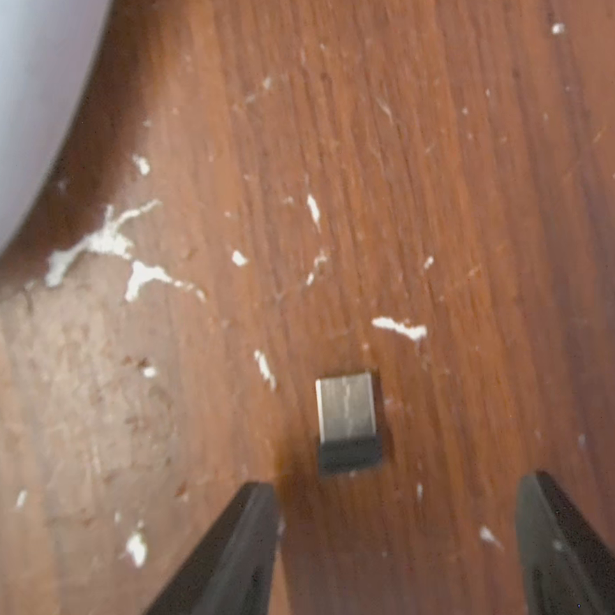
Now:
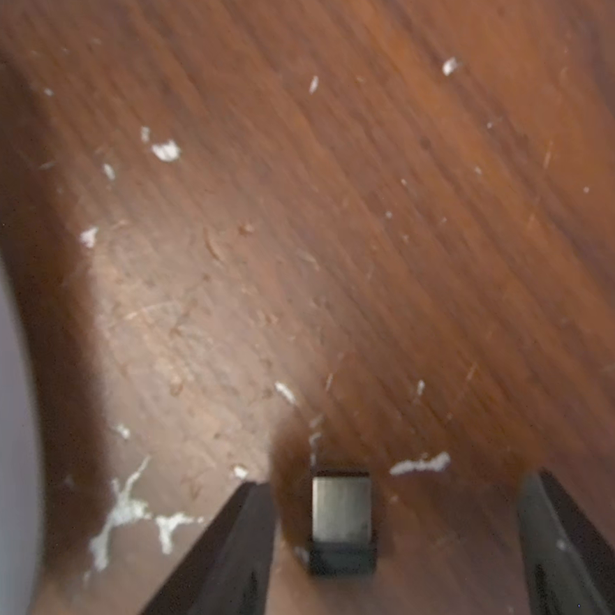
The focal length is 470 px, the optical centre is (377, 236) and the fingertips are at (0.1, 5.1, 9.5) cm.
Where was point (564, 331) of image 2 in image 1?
[556, 273]
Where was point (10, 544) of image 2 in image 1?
[14, 184]
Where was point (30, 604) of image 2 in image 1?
out of view
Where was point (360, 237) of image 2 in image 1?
[435, 116]
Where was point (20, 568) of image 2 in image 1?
[10, 214]
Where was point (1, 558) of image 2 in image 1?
[0, 191]
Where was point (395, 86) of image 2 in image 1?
[513, 17]
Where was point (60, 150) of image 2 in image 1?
out of view
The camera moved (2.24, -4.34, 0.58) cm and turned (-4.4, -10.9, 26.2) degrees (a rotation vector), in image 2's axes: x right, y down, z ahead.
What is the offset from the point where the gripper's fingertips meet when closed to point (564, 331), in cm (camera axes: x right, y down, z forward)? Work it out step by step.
Match in image 1: (556, 273)
Lens distortion: small
With the camera's turn undone = (556, 273) rotated by (4.4, 10.9, -26.2) degrees = (655, 127)
Parallax in y = 127 − 331 = -204 px
Pixels from centre = 127 − 236 = -109 px
Depth = (focal length × move down − pixels from centre × move ahead) / parallax = (470 × (-4.34) − (-109) × 0.58) / (-204) = (-2039.8 − (-63.22)) / (-204) = -1976.58 / (-204) = 9.7 cm
Right of the camera ≈ 3.9 cm
Down from the camera ≈ 1.8 cm
Offset = (right, down, depth) − fingertips = (3.9, 1.8, 9.7) − (0.1, 5.1, 9.5) = (3.8, -3.3, 0.2) cm
If I closed now, would that point be between the fingertips? no
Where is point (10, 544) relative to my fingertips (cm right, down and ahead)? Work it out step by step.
Match in image 1: (14, 184)
Lens distortion: small, but non-square pixels can throw off triangulation
Depth by eye ≈ 8.7 cm
Right of the camera ≈ -6.8 cm
Down from the camera ≈ 5.3 cm
Offset = (right, down, depth) − fingertips = (-6.8, 5.3, 8.7) − (0.1, 5.1, 9.5) = (-6.9, 0.2, -0.8) cm
If I closed now, would that point be between the fingertips? no
